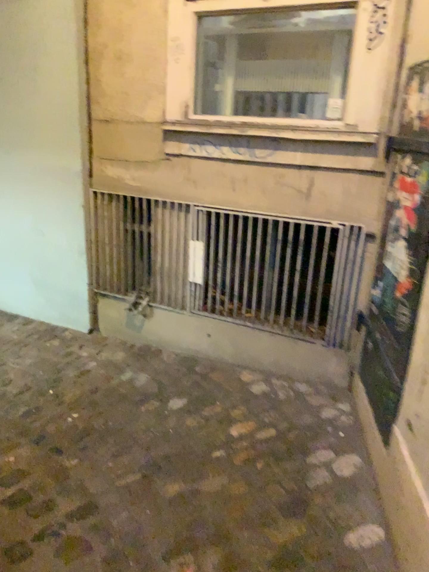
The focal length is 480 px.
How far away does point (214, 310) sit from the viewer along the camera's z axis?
2568 mm

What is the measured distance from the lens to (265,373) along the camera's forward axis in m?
2.44

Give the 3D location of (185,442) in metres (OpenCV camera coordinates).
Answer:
(-0.12, 0.67, 1.96)

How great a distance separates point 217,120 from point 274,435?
1.45 meters

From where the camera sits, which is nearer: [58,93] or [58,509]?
[58,509]

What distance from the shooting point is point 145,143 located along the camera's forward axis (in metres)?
2.47

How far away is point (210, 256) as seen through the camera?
257 cm

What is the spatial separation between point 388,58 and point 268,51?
630mm

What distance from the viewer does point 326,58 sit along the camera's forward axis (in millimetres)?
2094

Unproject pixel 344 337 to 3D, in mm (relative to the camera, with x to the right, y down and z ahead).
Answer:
(609, 269, 2217)

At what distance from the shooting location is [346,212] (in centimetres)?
207

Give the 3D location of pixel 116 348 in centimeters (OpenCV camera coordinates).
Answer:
(-57, 40, 278)

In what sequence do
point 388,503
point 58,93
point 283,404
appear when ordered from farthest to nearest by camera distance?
point 58,93 > point 283,404 > point 388,503

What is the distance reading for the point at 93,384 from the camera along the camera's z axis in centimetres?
241

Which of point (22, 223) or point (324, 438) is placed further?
point (22, 223)

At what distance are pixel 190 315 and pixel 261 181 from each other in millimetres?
848

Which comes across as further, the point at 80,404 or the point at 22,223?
the point at 22,223

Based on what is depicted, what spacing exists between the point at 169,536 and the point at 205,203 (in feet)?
4.88

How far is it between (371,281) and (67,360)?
5.59ft

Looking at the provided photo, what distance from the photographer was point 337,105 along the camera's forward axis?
2.01 meters

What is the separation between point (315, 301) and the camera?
7.62 feet

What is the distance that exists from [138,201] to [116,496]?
151 centimetres

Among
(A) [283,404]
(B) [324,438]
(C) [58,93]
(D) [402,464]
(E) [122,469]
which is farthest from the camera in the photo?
(C) [58,93]
